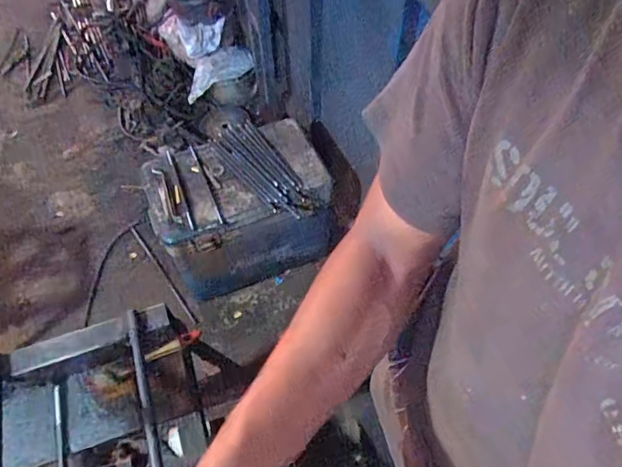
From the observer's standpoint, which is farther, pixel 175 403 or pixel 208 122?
pixel 208 122

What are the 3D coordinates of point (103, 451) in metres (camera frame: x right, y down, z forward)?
(-0.311, 0.326, 0.721)

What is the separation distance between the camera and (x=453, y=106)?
28.7 centimetres

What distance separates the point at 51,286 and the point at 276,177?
0.907m

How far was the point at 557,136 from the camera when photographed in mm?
229

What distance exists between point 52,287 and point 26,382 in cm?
98.3

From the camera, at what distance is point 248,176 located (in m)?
1.339

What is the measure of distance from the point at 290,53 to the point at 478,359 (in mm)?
1428

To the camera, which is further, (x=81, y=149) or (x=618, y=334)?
(x=81, y=149)

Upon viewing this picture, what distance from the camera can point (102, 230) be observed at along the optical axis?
1.679 meters

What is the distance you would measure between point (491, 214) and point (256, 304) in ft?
4.274

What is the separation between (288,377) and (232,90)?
1.761 m

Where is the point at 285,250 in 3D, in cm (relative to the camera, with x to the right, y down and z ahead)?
(-7.9, 5.2, 149.5)

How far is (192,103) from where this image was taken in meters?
1.963

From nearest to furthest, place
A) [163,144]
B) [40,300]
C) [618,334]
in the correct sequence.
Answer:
[618,334], [40,300], [163,144]

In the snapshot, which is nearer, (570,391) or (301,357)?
(570,391)

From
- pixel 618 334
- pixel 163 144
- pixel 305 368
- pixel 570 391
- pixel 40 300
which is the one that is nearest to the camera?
pixel 618 334

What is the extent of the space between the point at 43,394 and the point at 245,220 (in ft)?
2.144

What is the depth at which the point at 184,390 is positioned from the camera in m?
0.786

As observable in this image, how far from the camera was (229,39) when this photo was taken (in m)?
1.997

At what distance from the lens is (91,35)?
225.1cm

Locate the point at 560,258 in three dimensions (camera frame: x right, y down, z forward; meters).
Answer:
(0.128, 0.013, 0.246)

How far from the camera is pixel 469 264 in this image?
307mm
